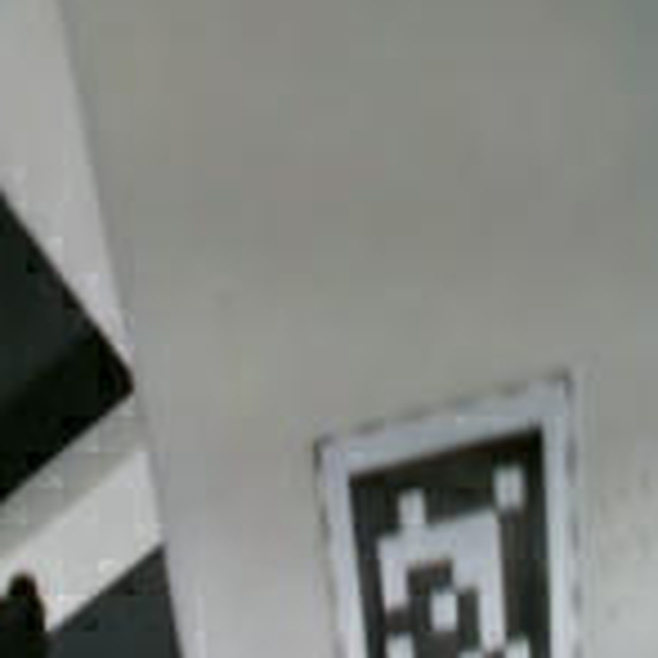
Point [373, 172] — depth in cm?
6.4cm.

What's the z-distance of point [651, 423] from the camera in cm?
7.1cm.

which is nearer, point [606, 73] or point [2, 467]
Point [606, 73].

For this image, determine the depth of point [203, 311]. (in cm)
6.7cm.

How far is it from point [651, 423] over to point [490, 557] in cm?
1.8cm.

I want to know how far point [203, 311] is from point [606, 73]. (in cm)
3.9cm.

From the camera, how far is point [490, 557] in cm?
7.5cm.

